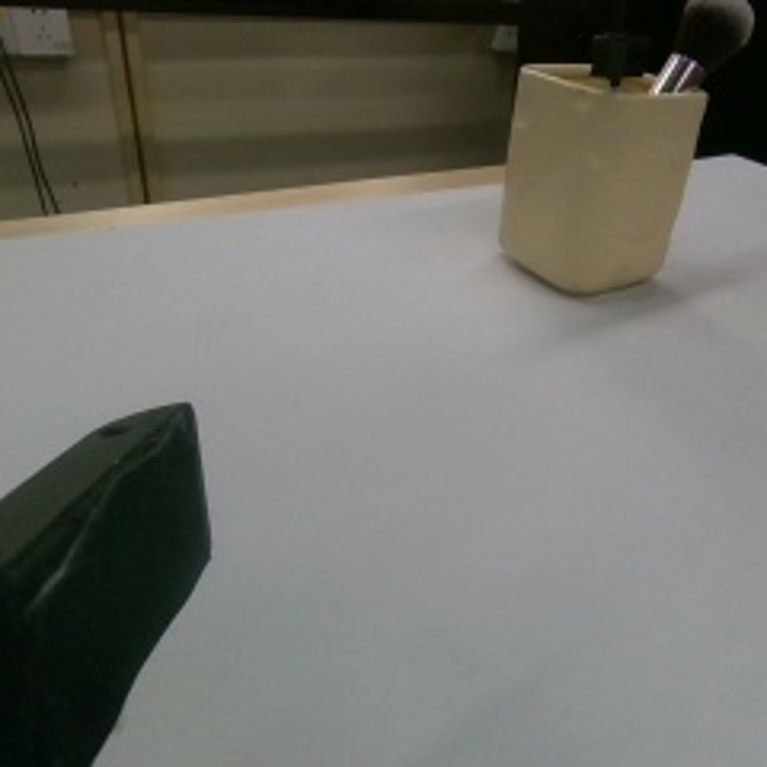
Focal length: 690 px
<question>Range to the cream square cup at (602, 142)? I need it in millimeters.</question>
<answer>About 337 mm</answer>
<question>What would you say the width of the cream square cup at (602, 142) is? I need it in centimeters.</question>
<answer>About 9.4 cm</answer>
